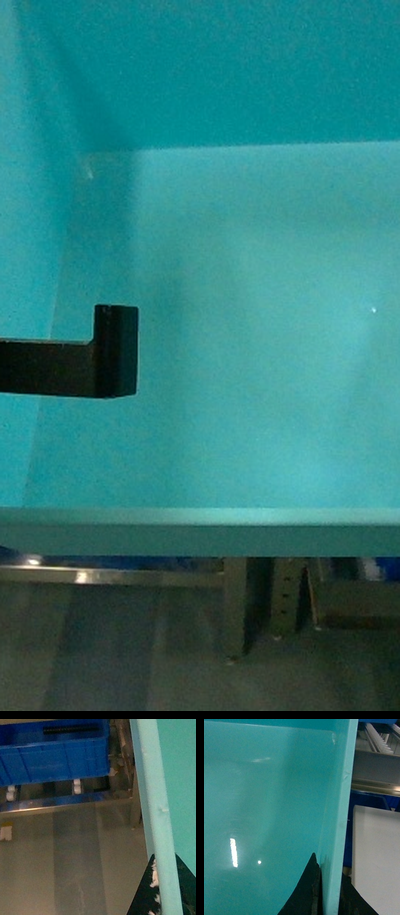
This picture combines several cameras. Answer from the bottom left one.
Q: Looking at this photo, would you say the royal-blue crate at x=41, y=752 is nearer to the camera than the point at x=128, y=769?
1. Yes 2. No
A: 1
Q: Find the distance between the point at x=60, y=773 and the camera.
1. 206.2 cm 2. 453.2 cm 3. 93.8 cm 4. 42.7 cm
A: 3
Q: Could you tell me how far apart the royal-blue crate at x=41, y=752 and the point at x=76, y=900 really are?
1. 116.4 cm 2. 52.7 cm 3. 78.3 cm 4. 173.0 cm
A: 2
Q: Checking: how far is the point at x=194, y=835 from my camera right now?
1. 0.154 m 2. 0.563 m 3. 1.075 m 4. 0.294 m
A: 1
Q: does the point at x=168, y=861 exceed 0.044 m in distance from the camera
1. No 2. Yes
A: 2
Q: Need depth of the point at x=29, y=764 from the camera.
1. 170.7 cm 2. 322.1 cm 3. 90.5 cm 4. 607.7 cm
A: 3
